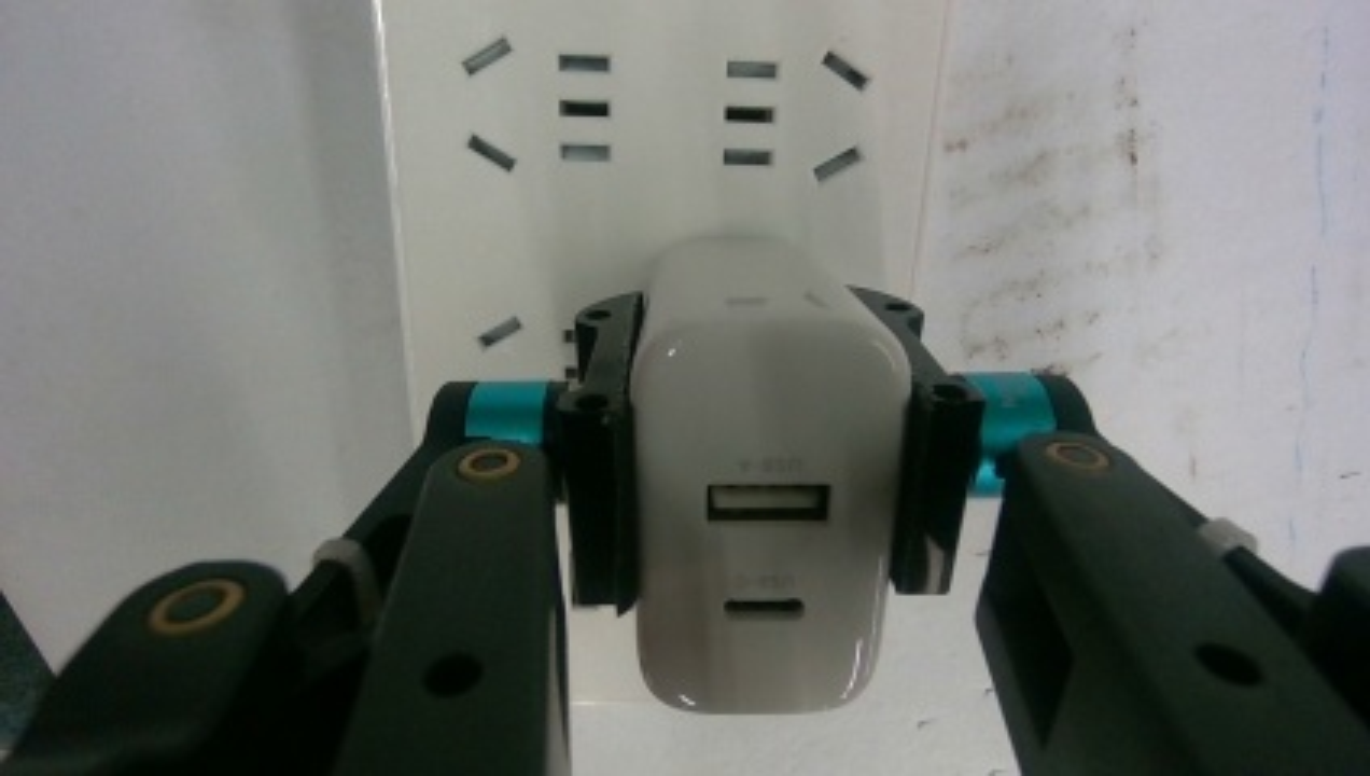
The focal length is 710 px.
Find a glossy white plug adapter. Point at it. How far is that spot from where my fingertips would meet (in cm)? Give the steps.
Where the fingertips would meet: pixel (739, 428), depth: about 11.2 cm
Glossy white plug adapter: pixel (767, 363), depth: about 8.0 cm
Ahead = object depth - fingertip depth = 8.0 - 11.2 = -3.2 cm
Right of the fingertips: about 0.1 cm
Down from the fingertips: about -0.9 cm
Total distance = sqrt(ahead^2 + right^2 + down^2) = sqrt((-3.2)^2 + 0.1^2 + (-0.9)^2) = 3.3 cm
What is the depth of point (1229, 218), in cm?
14.6
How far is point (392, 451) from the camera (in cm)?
15.3
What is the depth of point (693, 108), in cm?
10.7
